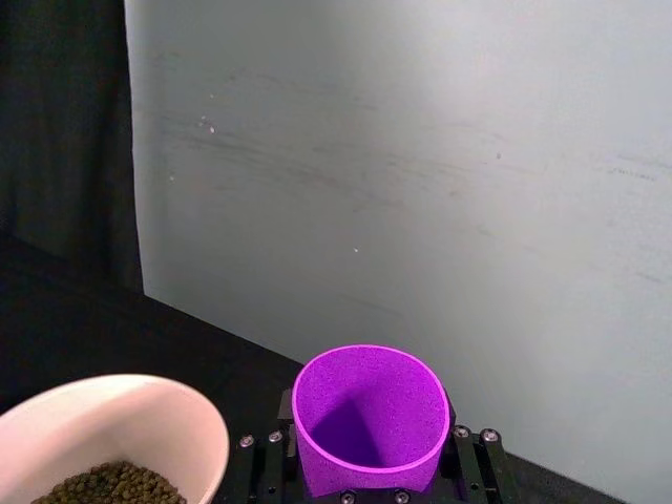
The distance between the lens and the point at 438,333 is 71 centimeters.
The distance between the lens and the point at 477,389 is 72 centimeters.
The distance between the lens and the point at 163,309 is 51 centimeters.
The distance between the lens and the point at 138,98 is 82 centimeters.
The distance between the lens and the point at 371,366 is 16 centimeters.
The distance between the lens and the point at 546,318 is 64 centimeters.
